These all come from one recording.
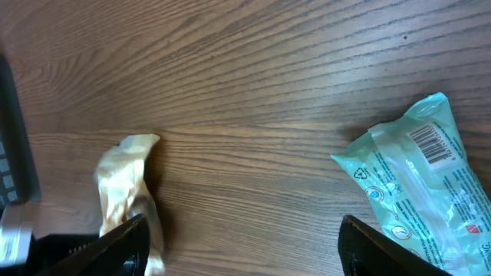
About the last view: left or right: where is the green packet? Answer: Right.
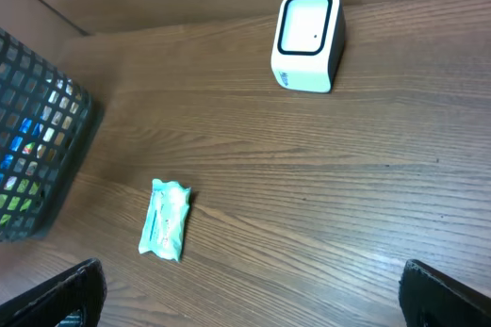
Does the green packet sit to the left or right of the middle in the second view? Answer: Left.
